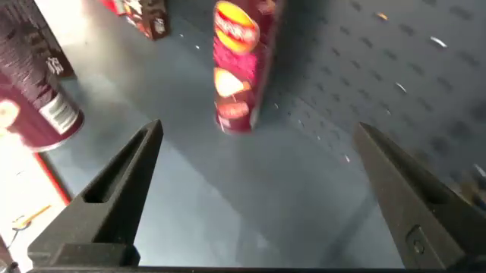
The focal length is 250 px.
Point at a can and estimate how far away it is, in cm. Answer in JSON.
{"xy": [245, 18], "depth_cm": 24.6}
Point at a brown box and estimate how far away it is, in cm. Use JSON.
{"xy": [33, 23], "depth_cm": 34.2}
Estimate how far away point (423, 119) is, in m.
0.274
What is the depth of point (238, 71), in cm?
30.1
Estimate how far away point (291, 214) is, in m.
0.324
